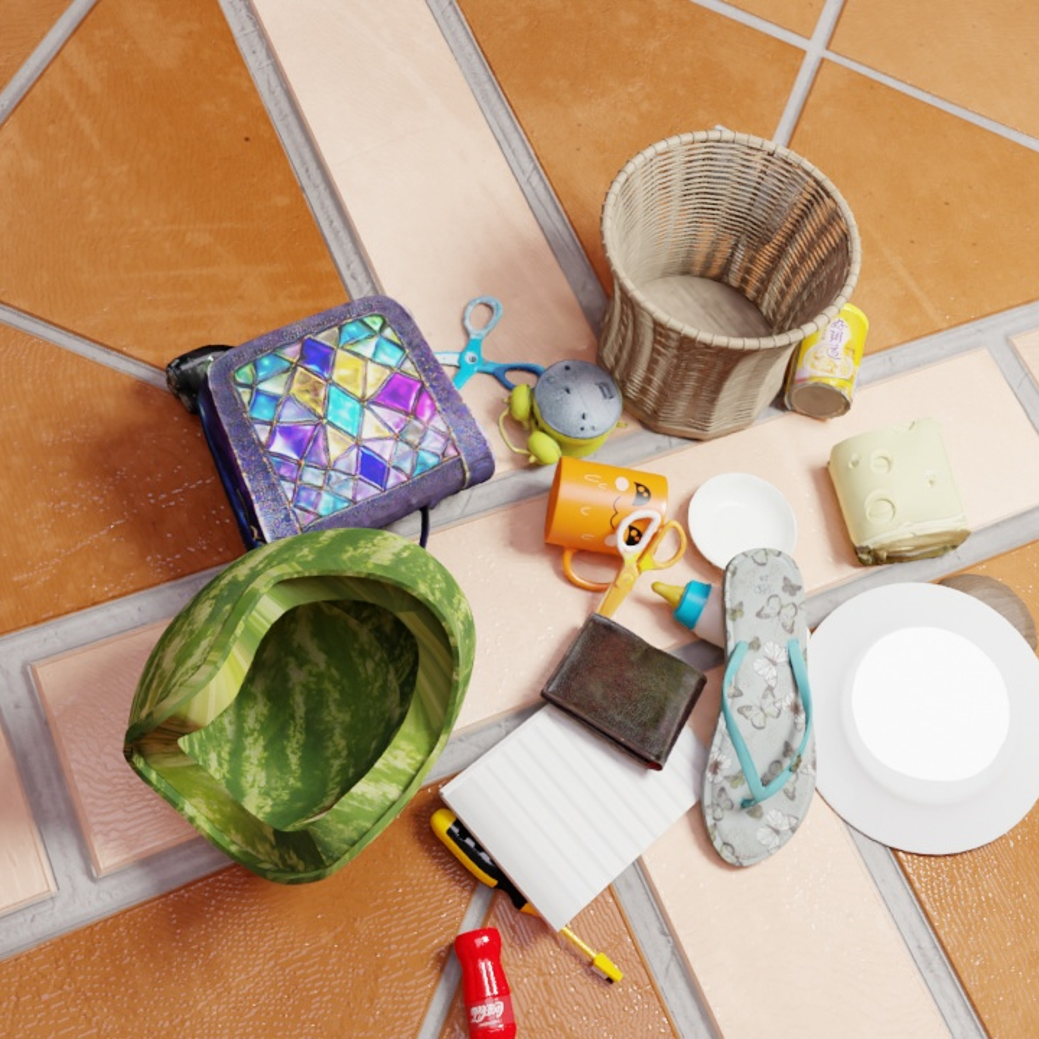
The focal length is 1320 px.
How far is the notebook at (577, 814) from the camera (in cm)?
109.2
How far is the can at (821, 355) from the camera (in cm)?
129.9
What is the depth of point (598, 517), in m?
1.141
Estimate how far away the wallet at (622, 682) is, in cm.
112.3
